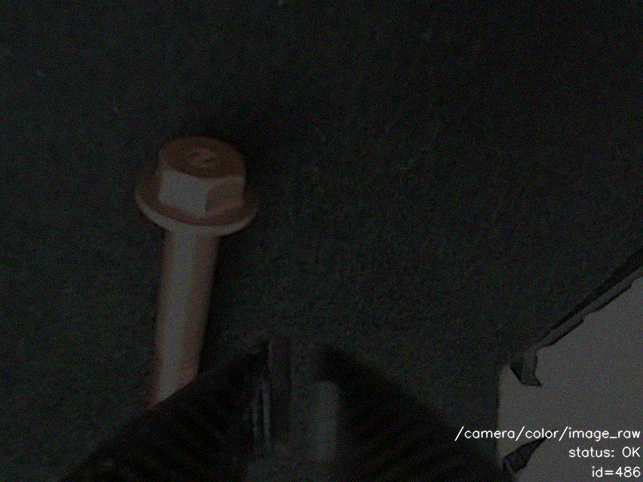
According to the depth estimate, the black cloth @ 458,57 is 13.9 centimetres from the camera.
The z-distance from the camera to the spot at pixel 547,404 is 21.5 centimetres.
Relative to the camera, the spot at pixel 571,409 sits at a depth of 21.7 centimetres.
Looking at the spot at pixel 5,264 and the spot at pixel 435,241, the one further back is the spot at pixel 435,241.
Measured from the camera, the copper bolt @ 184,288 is 14.4 centimetres away.
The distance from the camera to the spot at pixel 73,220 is 13.8 centimetres.
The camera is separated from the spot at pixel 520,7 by 13.6 centimetres.
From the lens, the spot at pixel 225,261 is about 15.3 centimetres away.
